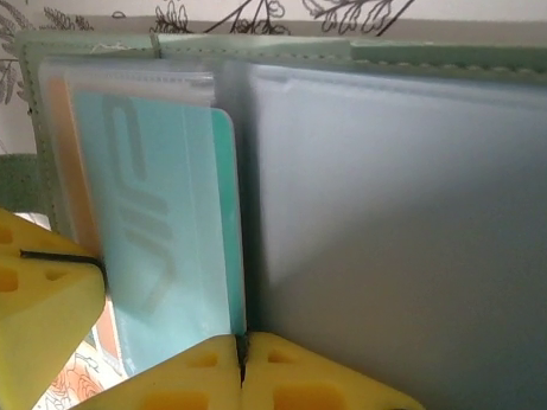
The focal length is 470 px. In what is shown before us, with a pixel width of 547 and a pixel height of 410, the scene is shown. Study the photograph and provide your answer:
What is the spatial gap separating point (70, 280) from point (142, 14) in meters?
0.066

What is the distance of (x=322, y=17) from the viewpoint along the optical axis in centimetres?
7.3

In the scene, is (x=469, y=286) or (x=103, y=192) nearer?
(x=469, y=286)

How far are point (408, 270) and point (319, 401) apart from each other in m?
0.024

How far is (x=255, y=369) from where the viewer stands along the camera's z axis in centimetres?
7.6

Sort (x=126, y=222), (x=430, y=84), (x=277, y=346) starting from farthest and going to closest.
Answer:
(x=126, y=222) → (x=277, y=346) → (x=430, y=84)

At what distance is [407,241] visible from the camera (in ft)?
0.228

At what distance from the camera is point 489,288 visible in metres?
0.065

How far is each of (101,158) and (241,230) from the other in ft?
0.142

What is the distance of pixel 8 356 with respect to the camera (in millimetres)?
96

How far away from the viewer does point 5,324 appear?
0.092m

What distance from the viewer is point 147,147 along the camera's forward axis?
9.3cm

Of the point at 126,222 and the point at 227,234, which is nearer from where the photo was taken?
the point at 227,234

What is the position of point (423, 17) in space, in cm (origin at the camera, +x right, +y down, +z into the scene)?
(2.1, -2.6, 6.4)

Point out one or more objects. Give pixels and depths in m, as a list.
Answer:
- teal card [166, 230]: 0.097 m
- bluish-grey panel [421, 230]: 0.068 m

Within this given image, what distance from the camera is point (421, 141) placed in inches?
2.52

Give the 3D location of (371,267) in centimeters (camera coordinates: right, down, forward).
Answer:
(1.5, 1.0, 7.4)
